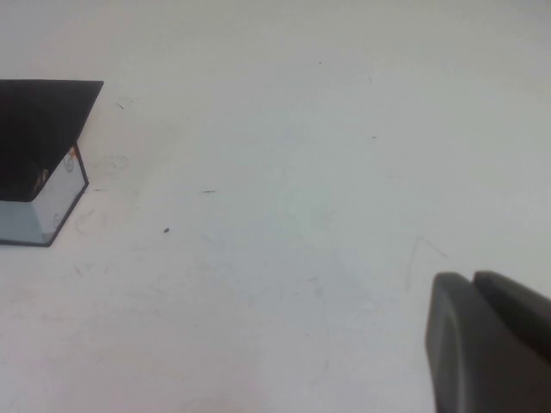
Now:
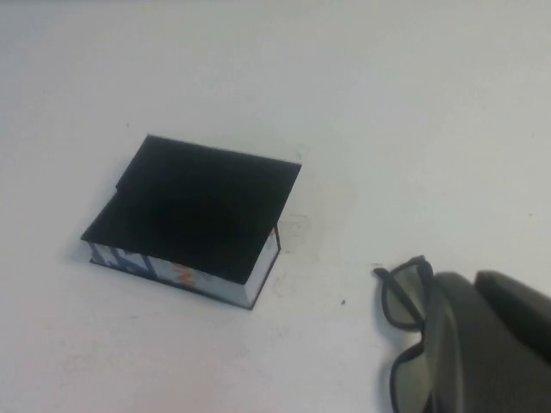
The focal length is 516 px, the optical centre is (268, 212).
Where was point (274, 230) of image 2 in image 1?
[74, 150]
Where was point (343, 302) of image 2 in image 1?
[166, 230]
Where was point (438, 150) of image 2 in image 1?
[273, 96]
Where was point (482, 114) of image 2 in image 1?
[315, 69]
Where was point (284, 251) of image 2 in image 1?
[93, 189]
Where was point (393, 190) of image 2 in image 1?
[226, 129]
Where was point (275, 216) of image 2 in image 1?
[75, 132]
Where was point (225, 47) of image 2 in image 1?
[38, 21]
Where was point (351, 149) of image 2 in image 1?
[180, 97]
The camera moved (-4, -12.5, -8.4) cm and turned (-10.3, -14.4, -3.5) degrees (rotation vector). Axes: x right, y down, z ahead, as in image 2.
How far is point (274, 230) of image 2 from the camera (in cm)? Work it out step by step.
Match in image 1: (74, 150)
Lens distortion: small
Without the rotation = (74, 150) rotated by (10.3, 14.4, 3.5) degrees = (214, 51)
Shift in y = 51 - 230 = -179 px
Pixels from centre = 51 - 212 = -161 px
Depth = (focal length * move down - pixels from centre * move ahead) / shift = (516 * (-12.5) - (-161) * (-8.4)) / (-179) = (-6450 - 1352.4) / (-179) = -7802.4 / (-179) = 43.6 cm
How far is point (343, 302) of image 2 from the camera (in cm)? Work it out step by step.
Match in image 1: (166, 230)
Lens distortion: small
Without the rotation = (166, 230) rotated by (10.3, 14.4, 3.5) degrees = (299, 134)
Shift in y = 134 - 302 = -168 px
Pixels from centre = 134 - 212 = -78 px
Depth = (focal length * move down - pixels from centre * move ahead) / shift = (516 * (-12.5) - (-78) * (-8.4)) / (-168) = (-6450 - 655.2) / (-168) = -7105.2 / (-168) = 42.3 cm
